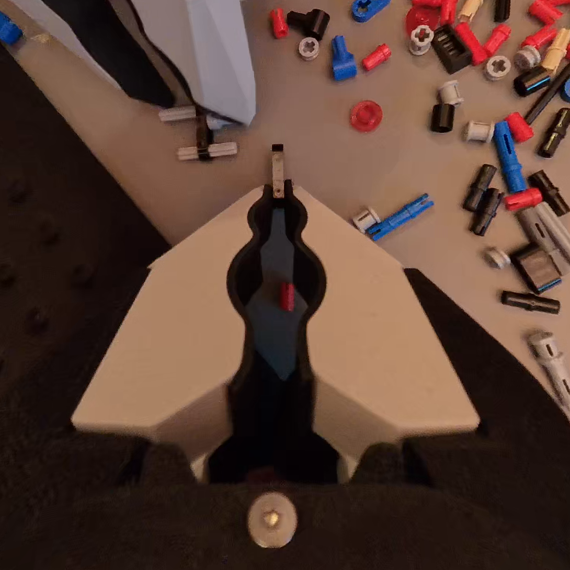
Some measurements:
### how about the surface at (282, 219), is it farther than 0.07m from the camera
yes

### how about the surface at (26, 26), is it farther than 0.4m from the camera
no

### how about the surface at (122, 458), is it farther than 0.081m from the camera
no

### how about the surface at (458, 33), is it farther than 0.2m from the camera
no

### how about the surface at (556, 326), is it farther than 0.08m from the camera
yes

